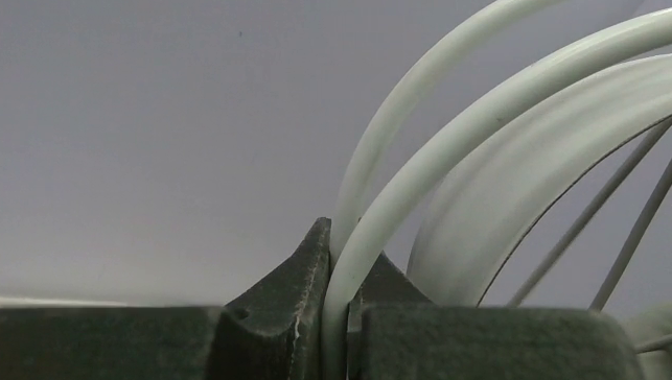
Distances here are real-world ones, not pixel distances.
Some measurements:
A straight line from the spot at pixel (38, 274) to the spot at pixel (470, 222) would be 743 mm long.
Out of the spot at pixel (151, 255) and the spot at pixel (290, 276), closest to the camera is the spot at pixel (290, 276).
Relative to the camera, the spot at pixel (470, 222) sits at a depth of 113 mm.
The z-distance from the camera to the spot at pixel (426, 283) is 118 mm.
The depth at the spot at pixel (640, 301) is 706 mm.
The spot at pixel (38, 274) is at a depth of 683 mm.
